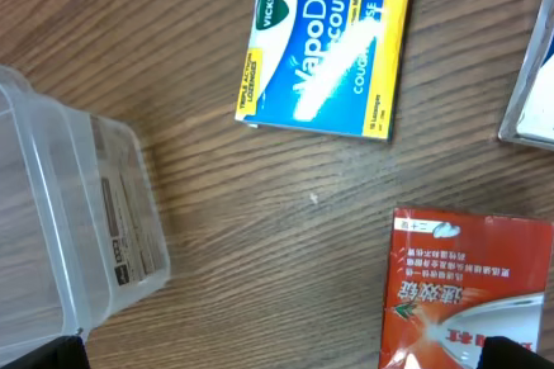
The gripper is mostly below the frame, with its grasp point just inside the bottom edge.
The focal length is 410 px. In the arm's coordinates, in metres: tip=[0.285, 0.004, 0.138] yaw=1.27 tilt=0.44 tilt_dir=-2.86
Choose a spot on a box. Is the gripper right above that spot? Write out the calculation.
Box: at (470, 260)
Where the gripper would land: (340, 252)
Gap right in the picture ≈ 0.065 m
Gap up in the picture ≈ 0.004 m
Picture right, in the arm's axes = (cos(yaw), sin(yaw)) = (cos(1.27), sin(1.27)) = (0.296, 0.955)
Picture up, in the arm's axes = (-sin(yaw), cos(yaw)) = (-0.955, 0.296)
Move = gap right · picture right + gap up · picture up = 0.065 · (0.296, 0.955) + 0.004 · (-0.955, 0.296) = (0.015, 0.063) m
Target = tip + move = (0.285, 0.004) + (0.015, 0.063) = (0.300, 0.067) m
Distance to move = √(0.015² + 0.063²) = 0.065 m
Lined up (within 0.02 m)? 0.065 ≥ 0.02, so no
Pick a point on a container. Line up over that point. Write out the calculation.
Container: at (19, 237)
Where the gripper would land: (340, 252)
Gap right in the picture ≈ -0.236 m
Gap up in the picture ≈ -0.002 m
Picture right, in the arm's axes = (cos(yaw), sin(yaw)) = (cos(1.27), sin(1.27)) = (0.296, 0.955)
Picture up, in the arm's axes = (-sin(yaw), cos(yaw)) = (-0.955, 0.296)
Move = gap right · picture right + gap up · picture up = -0.236 · (0.296, 0.955) + (-0.002) · (-0.955, 0.296) = (-0.068, -0.226) m
Target = tip + move = (0.285, 0.004) + (-0.068, -0.226) = (0.217, -0.222) m
Distance to move = √((-0.068)² + (-0.226)²) = 0.236 m
Lined up before moving (within 0.02 m)? 0.236 ≥ 0.02, so no
